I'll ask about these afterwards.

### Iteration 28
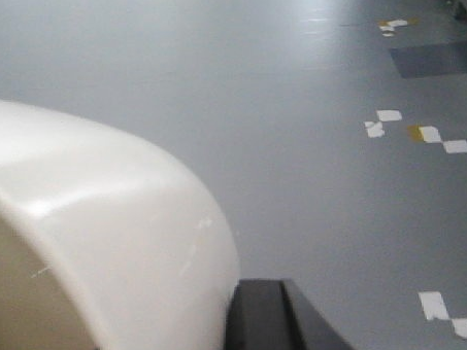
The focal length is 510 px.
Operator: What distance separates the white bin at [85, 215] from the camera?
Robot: About 0.3 feet from the camera.

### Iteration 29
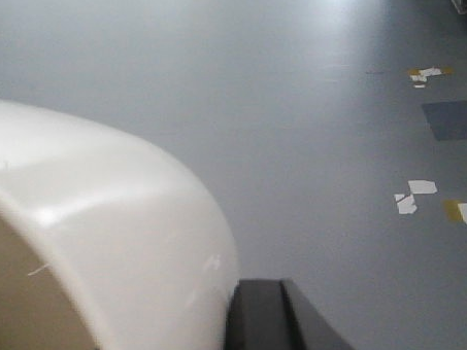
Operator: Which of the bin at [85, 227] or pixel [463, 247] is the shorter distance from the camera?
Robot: The nearer one is the bin at [85, 227].
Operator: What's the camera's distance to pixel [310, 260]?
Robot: It's roughly 4.2 feet from the lens.
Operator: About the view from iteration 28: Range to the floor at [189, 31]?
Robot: The floor at [189, 31] sits about 6.4 feet away.
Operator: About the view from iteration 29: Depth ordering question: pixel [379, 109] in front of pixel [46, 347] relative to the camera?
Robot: No
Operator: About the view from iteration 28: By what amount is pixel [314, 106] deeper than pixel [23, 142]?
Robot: Roughly 5.1 feet.
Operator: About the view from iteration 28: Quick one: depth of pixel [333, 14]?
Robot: Roughly 6.4 feet from the viewpoint.
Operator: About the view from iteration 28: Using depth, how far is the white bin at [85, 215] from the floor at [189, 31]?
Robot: Roughly 6.4 feet.
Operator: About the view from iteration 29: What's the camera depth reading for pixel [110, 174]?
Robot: Around 0.4 feet.
